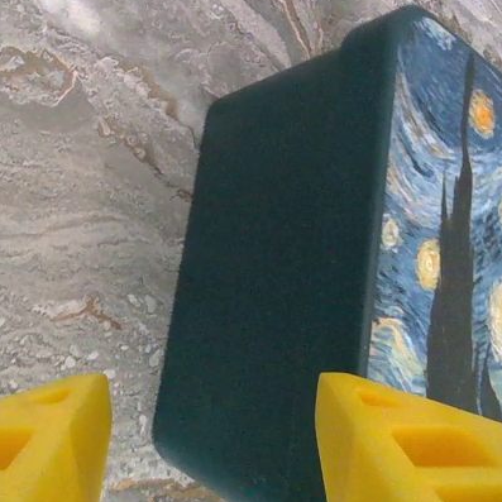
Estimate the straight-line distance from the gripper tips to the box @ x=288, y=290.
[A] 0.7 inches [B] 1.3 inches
[B] 1.3 inches
